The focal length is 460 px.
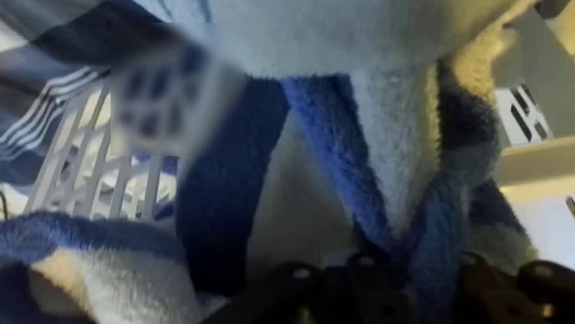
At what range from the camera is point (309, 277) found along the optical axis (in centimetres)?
11.6

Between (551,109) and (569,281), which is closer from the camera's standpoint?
(569,281)

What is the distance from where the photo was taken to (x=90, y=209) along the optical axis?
1.256 ft

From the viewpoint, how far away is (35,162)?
1.907 ft

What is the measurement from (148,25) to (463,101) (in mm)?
347

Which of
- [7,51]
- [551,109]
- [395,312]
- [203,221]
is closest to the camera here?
[395,312]

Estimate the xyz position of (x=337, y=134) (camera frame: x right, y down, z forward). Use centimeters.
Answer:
(1.3, -0.7, 12.0)

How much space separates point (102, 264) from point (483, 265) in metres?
0.109

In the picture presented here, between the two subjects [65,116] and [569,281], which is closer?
[569,281]

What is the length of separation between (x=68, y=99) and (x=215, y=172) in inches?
16.51

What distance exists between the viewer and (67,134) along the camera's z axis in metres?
0.470

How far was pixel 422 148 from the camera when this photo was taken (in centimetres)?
11.8

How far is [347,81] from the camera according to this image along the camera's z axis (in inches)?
4.59

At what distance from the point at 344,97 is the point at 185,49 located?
1.075ft

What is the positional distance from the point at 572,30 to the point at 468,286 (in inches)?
16.99

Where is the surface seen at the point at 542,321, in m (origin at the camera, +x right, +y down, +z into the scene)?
(0.052, 0.033, 0.090)

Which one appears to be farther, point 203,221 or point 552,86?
point 552,86

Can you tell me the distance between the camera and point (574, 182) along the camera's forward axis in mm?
212

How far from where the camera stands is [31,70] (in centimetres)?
45.4

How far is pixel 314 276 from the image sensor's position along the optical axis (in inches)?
4.62

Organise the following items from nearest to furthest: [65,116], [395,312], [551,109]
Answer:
[395,312], [551,109], [65,116]

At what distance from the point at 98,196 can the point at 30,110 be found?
0.597ft

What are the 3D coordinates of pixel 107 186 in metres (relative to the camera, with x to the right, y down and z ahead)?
(-0.151, 0.021, 0.393)
